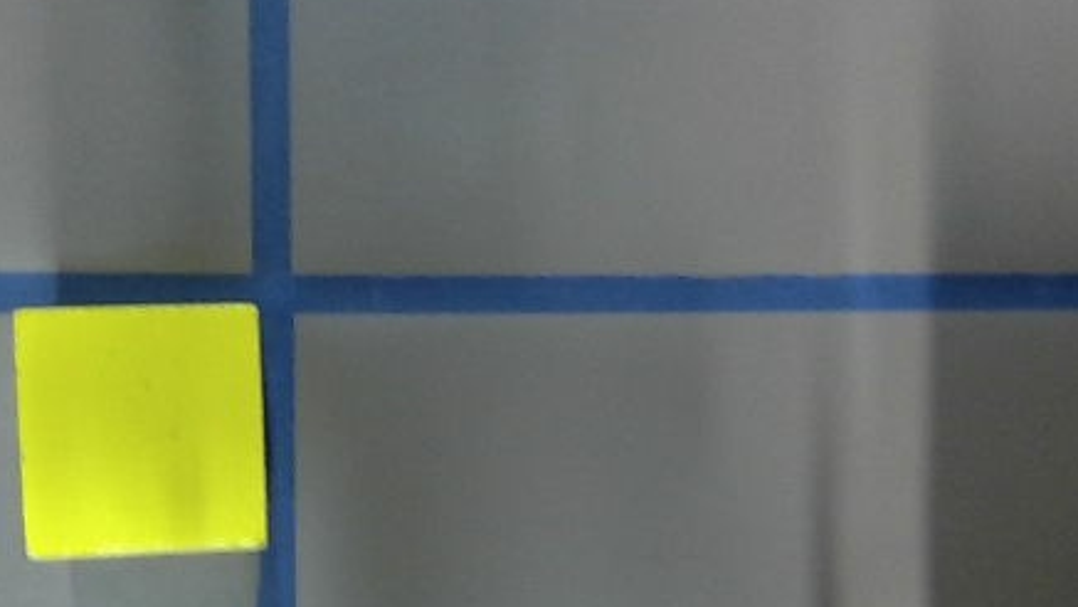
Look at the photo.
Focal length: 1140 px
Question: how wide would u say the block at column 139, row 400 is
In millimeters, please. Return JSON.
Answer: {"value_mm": 49}

